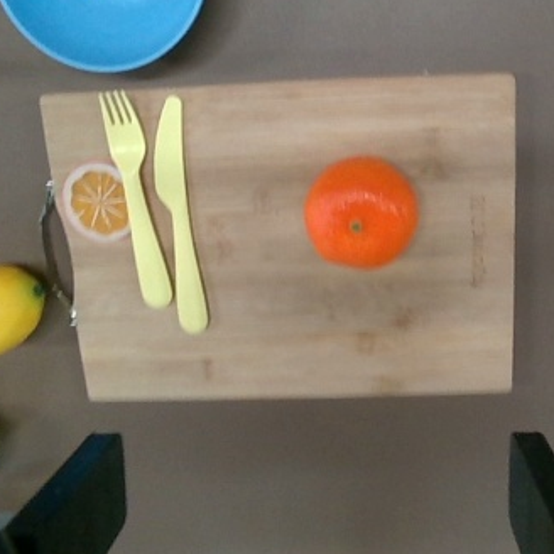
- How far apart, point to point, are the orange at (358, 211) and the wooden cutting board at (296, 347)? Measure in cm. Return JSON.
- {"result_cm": 14.0}
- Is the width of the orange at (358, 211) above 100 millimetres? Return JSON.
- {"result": false}
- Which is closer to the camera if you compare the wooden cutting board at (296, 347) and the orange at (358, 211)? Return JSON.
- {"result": "orange"}
